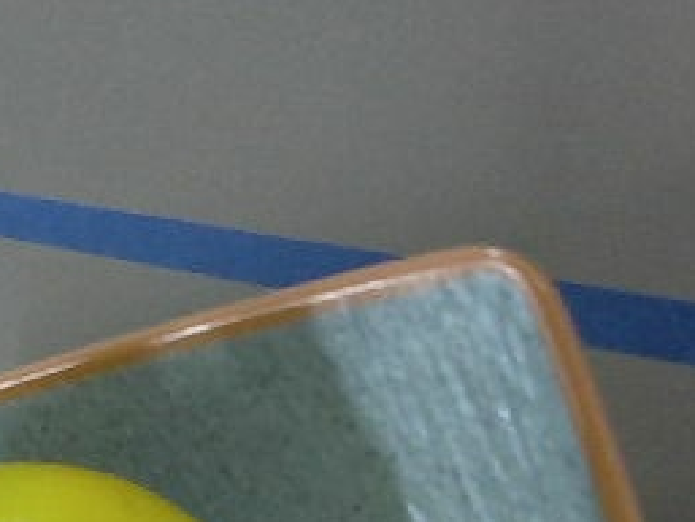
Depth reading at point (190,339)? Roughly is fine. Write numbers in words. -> one hundred eighty-five millimetres
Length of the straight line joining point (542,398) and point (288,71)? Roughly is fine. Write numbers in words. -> one hundred seventeen millimetres
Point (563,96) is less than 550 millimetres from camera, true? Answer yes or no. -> yes
